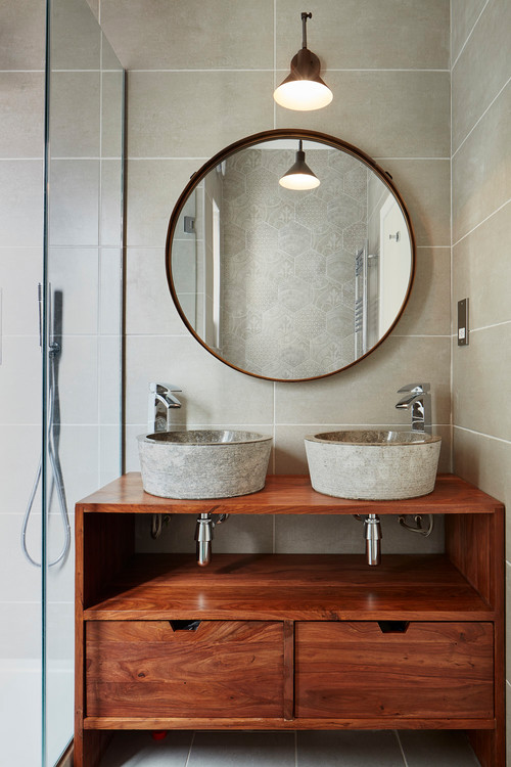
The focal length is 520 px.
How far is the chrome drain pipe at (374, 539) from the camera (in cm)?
148.5
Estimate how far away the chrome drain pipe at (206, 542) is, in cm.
149.4
